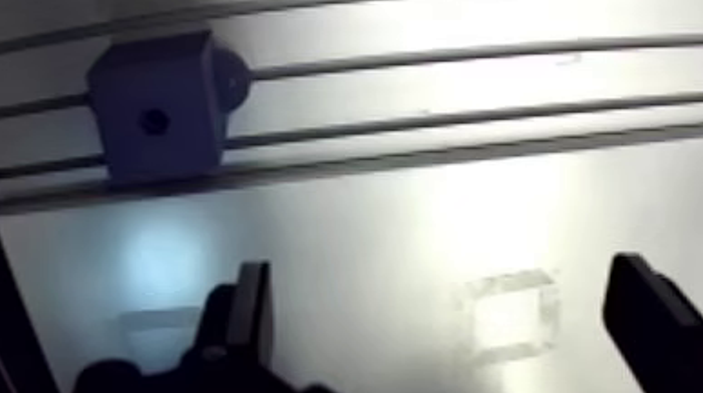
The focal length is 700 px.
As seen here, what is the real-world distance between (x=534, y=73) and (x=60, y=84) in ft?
1.15

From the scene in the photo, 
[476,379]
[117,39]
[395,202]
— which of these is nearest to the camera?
[117,39]

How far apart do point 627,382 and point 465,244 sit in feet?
0.86

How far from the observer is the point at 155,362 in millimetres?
583

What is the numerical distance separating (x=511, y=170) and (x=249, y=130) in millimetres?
201

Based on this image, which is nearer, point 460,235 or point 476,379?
point 460,235

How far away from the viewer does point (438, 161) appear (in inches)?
20.68

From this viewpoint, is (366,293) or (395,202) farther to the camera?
(366,293)

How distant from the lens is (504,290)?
57.9 cm

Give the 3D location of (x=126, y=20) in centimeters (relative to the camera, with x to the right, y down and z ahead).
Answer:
(-15.9, -12.4, 46.5)

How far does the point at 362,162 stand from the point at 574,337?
10.59 inches

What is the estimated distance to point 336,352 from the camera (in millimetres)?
596

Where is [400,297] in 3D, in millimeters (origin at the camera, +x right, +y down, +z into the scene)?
(41, 83, 575)

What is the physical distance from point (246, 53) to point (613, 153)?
0.968 ft

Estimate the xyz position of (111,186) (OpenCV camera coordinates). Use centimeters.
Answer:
(-18.5, -0.8, 51.9)

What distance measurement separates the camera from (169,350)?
1.904 feet

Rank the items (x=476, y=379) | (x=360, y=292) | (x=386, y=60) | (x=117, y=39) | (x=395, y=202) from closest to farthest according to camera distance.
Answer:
(x=117, y=39) → (x=386, y=60) → (x=395, y=202) → (x=360, y=292) → (x=476, y=379)

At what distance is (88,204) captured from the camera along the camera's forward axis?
0.51 m

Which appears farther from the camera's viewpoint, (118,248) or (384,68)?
(118,248)

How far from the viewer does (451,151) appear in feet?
1.74

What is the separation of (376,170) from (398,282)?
0.337ft

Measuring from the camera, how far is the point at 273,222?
1.747ft

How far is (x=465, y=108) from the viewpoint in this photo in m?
0.51
